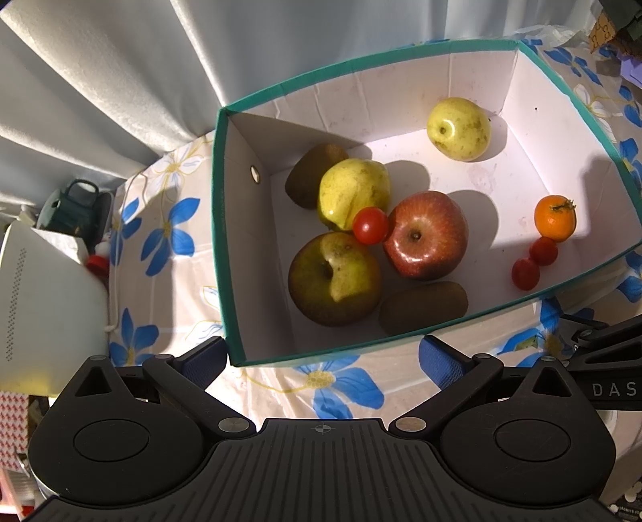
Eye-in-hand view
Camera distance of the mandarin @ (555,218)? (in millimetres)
The camera is 193 mm from the mandarin @ (555,218).
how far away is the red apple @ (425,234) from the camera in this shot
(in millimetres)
The depth is 203 mm.
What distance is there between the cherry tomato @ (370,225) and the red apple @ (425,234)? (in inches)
1.6 in or so.
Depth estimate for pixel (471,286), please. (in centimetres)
23.0 cm.
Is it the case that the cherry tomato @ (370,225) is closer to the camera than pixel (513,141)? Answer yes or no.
Yes
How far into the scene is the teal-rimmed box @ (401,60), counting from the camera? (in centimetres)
Somewhere near 20.3 cm.
